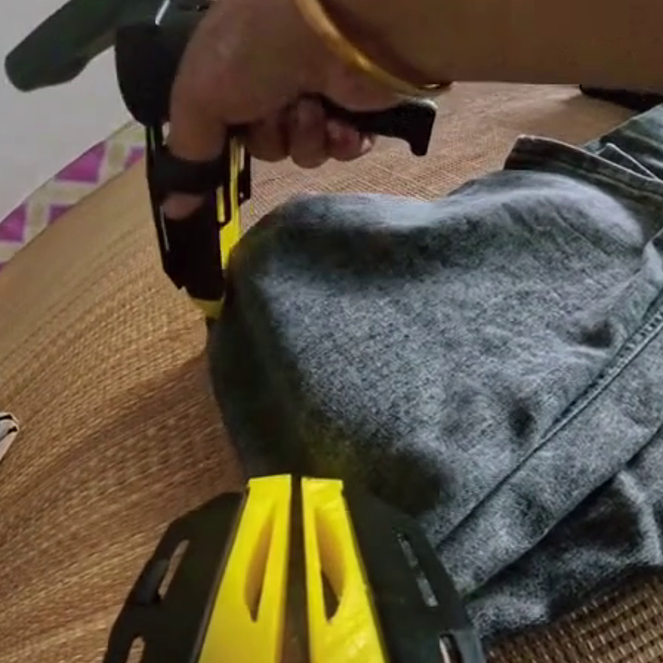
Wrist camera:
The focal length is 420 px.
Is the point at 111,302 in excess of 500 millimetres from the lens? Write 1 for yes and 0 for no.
1
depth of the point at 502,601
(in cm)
around 16.4 centimetres
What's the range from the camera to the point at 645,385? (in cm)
around 22.1 centimetres
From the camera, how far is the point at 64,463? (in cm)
around 37.7 centimetres
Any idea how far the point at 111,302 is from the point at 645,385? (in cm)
around 71.3 centimetres
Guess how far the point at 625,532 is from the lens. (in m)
around 0.161 metres
